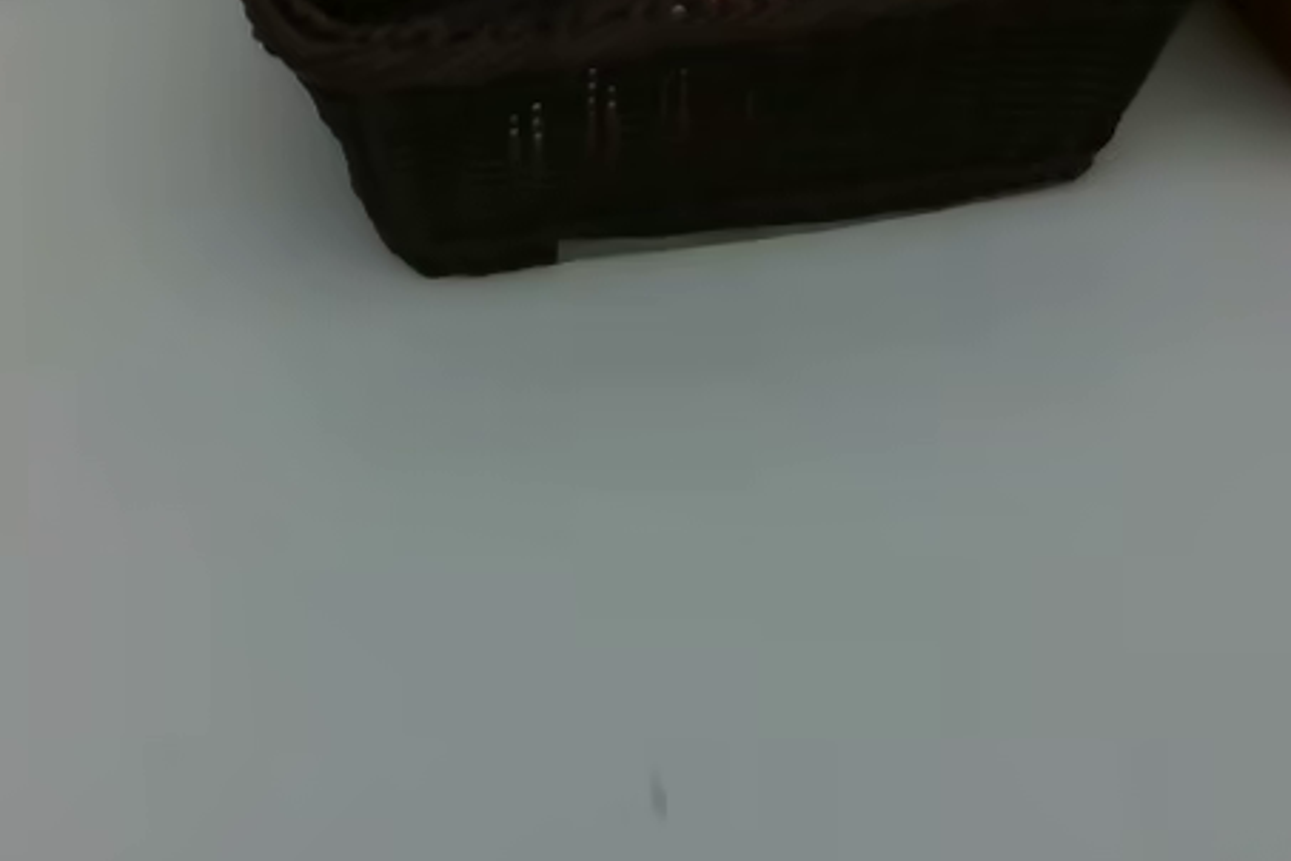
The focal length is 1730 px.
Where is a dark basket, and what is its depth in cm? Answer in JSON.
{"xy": [748, 98], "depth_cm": 51.3}
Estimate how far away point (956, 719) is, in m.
0.447
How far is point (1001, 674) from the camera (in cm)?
45.6
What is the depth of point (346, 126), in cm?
51.1
